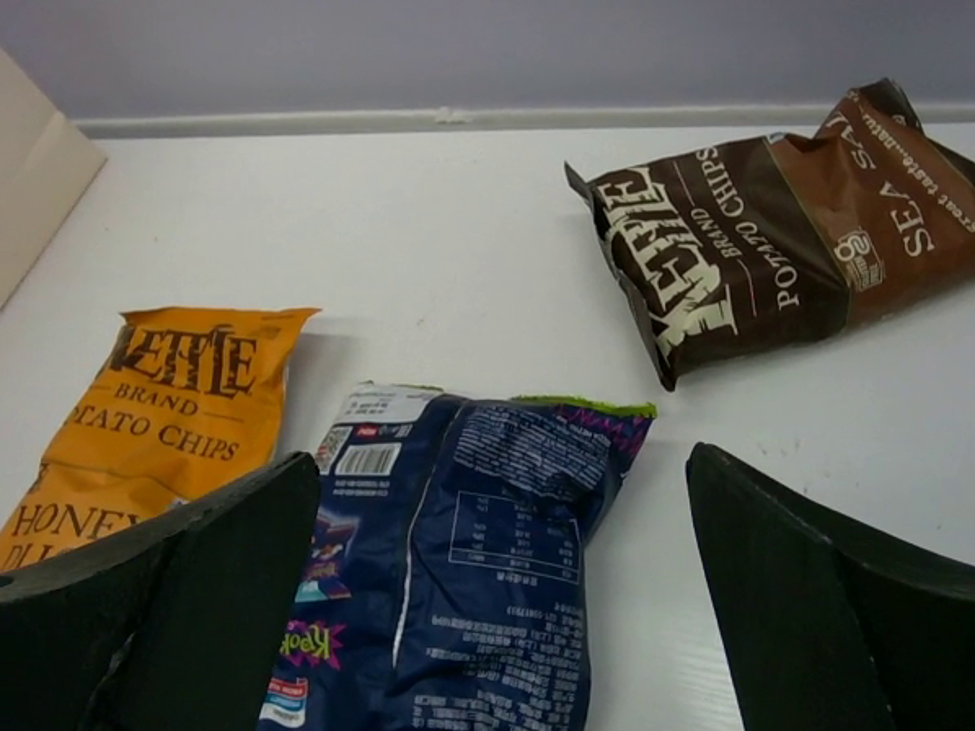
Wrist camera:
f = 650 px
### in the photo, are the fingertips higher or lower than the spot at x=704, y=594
higher

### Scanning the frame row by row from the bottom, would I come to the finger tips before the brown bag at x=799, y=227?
yes

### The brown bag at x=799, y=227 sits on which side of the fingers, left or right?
right

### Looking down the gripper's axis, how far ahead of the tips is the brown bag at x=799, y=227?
about 21.7 cm

